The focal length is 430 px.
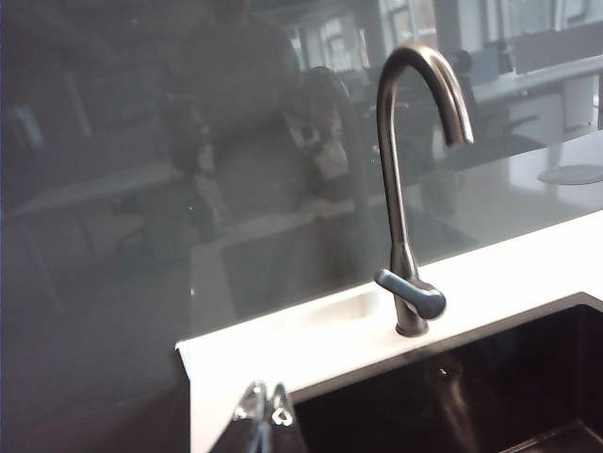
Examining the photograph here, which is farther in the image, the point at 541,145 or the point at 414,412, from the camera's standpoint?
the point at 541,145

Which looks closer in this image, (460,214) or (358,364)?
(358,364)

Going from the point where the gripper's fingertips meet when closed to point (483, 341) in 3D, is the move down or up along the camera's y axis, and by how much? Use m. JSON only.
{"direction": "down", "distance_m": 0.116}

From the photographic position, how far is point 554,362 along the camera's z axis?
618 millimetres

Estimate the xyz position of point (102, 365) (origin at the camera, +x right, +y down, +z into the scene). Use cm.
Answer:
(-29.9, 19.9, 62.0)

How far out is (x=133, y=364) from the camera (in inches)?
24.85

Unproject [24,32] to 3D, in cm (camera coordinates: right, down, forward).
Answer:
(-33.0, -22.6, 49.4)

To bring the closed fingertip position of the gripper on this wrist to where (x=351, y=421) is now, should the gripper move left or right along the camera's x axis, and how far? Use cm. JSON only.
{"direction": "right", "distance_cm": 6.4}

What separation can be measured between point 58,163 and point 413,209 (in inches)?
19.79

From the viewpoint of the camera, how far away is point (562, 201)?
749 millimetres

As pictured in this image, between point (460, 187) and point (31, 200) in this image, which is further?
point (460, 187)

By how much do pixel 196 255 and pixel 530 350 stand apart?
49.2cm

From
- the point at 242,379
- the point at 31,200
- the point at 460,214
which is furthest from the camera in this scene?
the point at 460,214

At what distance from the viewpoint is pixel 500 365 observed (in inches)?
23.45

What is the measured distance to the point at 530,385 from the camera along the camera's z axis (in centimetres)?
61.6

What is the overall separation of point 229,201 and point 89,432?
1.333 feet

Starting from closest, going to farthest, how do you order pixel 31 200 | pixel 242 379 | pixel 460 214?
1. pixel 31 200
2. pixel 242 379
3. pixel 460 214

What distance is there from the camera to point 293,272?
0.66m

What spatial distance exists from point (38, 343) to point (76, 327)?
0.177ft

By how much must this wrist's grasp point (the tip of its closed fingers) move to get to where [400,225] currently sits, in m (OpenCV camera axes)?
(0.133, -0.041, 0.486)

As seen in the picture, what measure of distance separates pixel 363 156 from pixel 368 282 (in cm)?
20.5

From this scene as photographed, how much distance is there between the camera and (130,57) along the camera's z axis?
52.7 centimetres

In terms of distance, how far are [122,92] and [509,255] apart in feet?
2.09

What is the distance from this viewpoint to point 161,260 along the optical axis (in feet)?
1.98

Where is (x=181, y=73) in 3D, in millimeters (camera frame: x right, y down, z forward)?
(-163, -196, 546)

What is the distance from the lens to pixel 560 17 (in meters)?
0.66

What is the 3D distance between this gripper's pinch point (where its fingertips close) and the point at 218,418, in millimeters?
522
